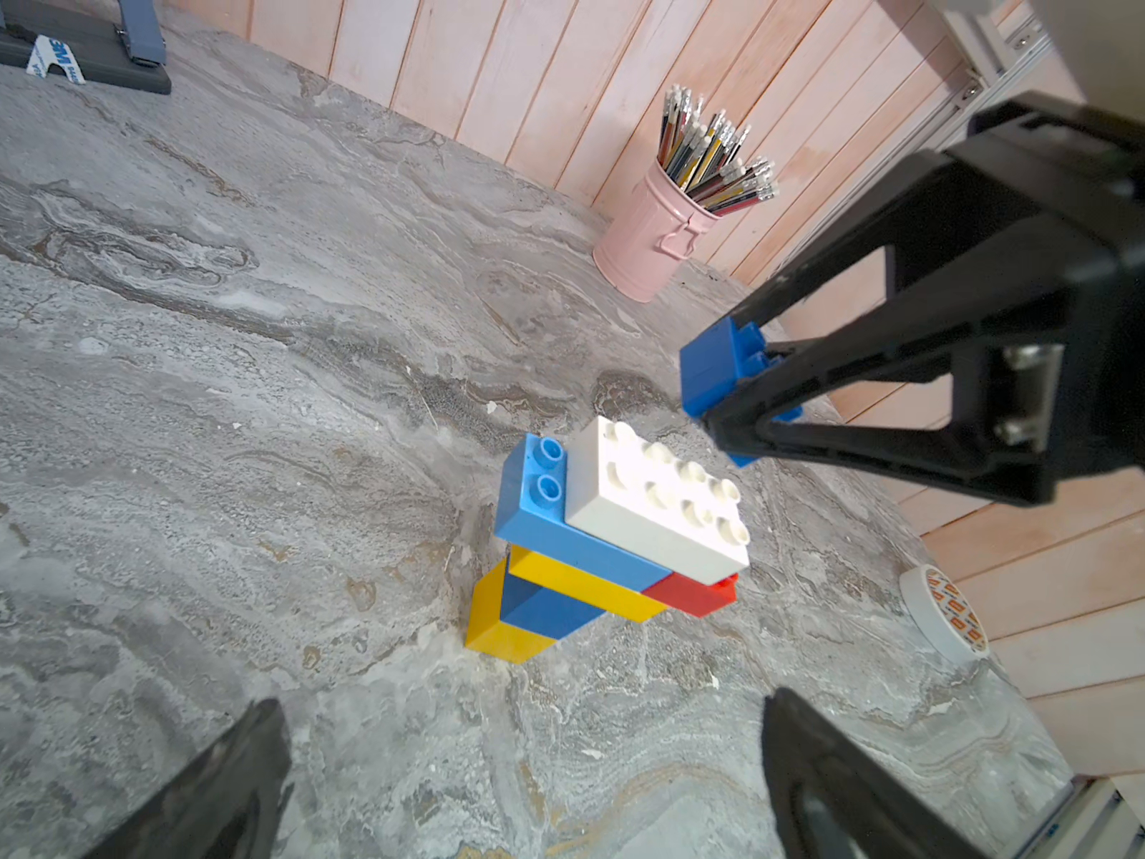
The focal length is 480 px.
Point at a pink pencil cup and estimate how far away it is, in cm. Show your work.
Position in the image: (655, 234)
Edges: (620, 212), (681, 262)
Span in the image = √((681 − 620)² + (262 − 212)²) = 79 px
Real span ≈ 8.1 cm
Depth = focal length × real span ÷ span in the image = 480 × 8.1 ÷ 79 = 49.2 cm
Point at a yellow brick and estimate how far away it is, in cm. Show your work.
Position in the image: (531, 565)
Edges: (511, 558), (655, 614)
Span in the image = √((655 − 511)² + (614 − 558)²) = 155 px
Real span ≈ 5.6 cm
Depth = focal length × real span ÷ span in the image = 480 × 5.6 ÷ 155 = 17.3 cm
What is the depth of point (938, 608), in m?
0.461
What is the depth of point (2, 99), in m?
0.274
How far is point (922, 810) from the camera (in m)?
0.064
